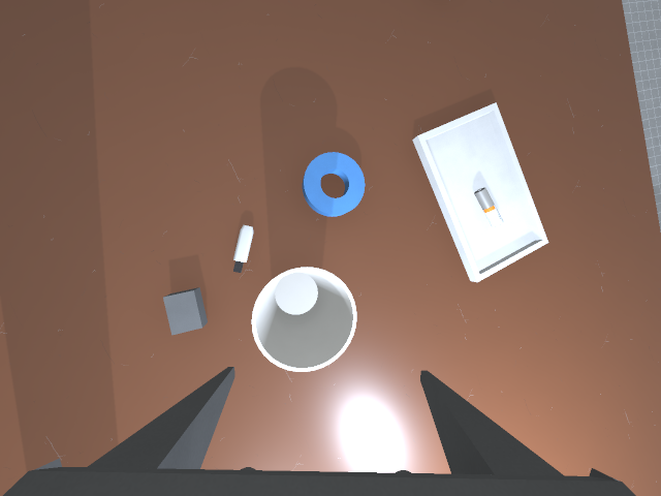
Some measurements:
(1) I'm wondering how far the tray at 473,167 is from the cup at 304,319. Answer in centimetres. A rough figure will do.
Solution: Just about 28 cm.
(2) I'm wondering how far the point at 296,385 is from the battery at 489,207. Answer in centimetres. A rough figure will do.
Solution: Just about 32 cm.
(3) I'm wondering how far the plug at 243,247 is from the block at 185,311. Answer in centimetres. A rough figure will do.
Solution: Just about 8 cm.
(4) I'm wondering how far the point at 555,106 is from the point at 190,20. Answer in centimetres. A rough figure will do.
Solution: Just about 47 cm.
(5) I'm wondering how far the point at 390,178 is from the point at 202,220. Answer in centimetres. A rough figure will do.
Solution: Just about 22 cm.
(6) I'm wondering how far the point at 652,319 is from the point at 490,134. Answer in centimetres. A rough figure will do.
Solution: Just about 39 cm.
